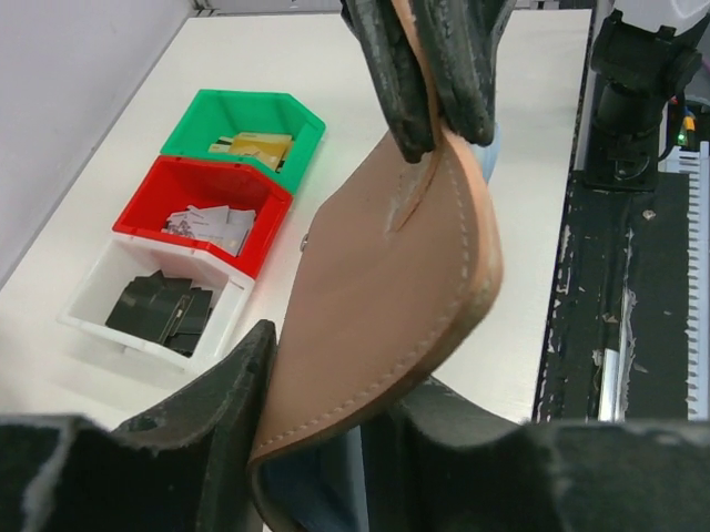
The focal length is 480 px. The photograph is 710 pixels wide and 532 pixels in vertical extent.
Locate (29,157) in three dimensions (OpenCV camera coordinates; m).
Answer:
(-0.492, -0.163, 0.687)

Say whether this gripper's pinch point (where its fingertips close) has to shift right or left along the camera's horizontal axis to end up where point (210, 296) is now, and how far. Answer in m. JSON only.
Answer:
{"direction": "left", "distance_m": 0.156}

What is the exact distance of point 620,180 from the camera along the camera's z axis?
537mm

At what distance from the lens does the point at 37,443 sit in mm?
32

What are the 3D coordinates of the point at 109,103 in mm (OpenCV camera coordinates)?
(-427, -283, 802)

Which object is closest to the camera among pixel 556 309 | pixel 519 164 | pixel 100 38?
pixel 556 309

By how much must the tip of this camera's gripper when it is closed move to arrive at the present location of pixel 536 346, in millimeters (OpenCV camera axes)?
(185, 58, 323)

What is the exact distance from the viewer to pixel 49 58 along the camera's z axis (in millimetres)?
692

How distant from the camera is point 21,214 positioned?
69.0 centimetres

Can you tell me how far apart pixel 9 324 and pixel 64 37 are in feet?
1.462

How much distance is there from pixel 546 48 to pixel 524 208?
27.5 cm

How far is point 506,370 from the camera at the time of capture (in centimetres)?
46.5

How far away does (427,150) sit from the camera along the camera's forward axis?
8.1cm

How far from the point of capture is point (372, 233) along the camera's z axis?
0.105 m

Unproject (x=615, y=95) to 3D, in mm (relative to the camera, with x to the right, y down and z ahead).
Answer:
(275, -181, 526)

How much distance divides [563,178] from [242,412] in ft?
1.831

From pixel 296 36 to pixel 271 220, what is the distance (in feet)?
1.344

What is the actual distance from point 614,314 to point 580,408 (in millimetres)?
99

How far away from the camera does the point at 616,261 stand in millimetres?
499

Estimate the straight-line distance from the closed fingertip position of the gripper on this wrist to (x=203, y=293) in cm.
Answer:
43.4

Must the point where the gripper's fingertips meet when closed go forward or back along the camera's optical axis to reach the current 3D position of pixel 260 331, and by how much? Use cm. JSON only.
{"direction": "back", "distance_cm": 2.2}

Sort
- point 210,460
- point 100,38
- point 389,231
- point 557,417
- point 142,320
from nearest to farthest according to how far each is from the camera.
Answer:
point 210,460 → point 389,231 → point 557,417 → point 142,320 → point 100,38

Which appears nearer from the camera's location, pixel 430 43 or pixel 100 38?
pixel 430 43

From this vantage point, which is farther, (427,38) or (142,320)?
(142,320)

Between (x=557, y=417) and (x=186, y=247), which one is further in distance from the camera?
(x=186, y=247)

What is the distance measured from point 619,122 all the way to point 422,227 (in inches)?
22.08

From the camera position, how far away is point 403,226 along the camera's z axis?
9.0 cm
